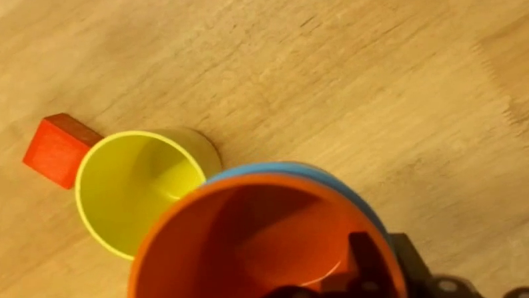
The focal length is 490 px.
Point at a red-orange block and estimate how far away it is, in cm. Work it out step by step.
Location: (65, 138)
Edge pixels: (44, 175), (77, 120)
Span in the image = √((77 - 44)² + (175 - 120)²) = 64 px
True span ≈ 4.4 cm
Distance from the camera = focal length · true span / span in the image = 490 · 4.4 / 64 = 33.7 cm
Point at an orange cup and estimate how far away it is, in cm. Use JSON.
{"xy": [249, 238], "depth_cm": 22.1}
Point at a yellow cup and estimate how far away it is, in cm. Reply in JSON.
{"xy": [143, 167], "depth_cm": 34.6}
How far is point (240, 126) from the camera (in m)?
0.344
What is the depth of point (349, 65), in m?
0.325
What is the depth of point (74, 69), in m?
0.340
